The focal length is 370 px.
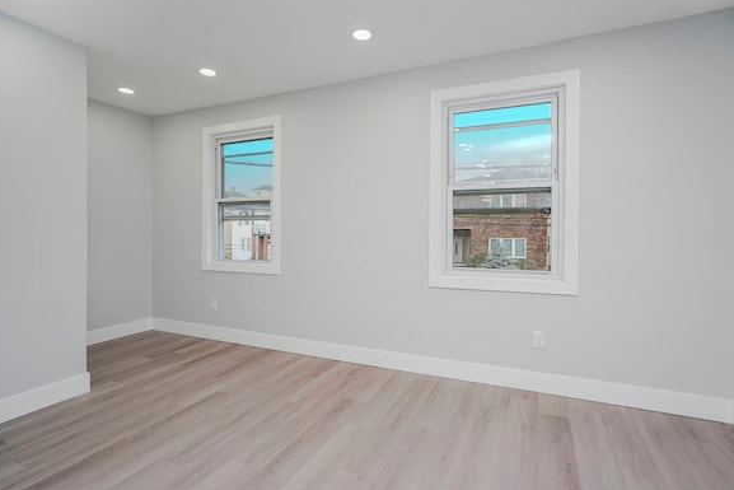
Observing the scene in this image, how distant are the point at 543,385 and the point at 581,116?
191cm

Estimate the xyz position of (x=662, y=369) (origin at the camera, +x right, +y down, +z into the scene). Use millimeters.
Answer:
(1902, 801, 2357)

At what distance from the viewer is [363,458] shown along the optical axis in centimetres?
195

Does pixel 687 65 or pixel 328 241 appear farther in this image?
pixel 328 241

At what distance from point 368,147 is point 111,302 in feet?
10.7

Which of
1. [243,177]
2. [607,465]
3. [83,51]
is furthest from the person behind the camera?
[243,177]

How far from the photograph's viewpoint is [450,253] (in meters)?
3.07

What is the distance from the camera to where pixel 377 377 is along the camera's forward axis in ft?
9.88

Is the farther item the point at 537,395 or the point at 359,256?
the point at 359,256

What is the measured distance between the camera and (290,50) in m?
2.75

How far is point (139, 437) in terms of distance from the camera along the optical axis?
2.19 m

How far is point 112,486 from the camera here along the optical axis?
1764mm

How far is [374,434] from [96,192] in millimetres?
3753

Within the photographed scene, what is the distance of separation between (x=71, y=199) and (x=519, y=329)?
11.0 feet

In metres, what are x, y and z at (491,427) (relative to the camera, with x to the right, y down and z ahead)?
(0.75, 1.09, 2.23)

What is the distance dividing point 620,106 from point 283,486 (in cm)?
299

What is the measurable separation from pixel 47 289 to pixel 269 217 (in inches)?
74.6

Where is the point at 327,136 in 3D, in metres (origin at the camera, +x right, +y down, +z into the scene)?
(-0.36, -1.01, 3.44)

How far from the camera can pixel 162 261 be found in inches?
175

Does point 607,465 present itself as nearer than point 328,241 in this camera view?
Yes

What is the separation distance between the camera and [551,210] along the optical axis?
273cm

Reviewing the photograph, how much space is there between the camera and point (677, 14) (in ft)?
7.21

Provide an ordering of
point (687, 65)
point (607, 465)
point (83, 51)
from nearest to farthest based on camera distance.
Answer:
point (607, 465) → point (687, 65) → point (83, 51)
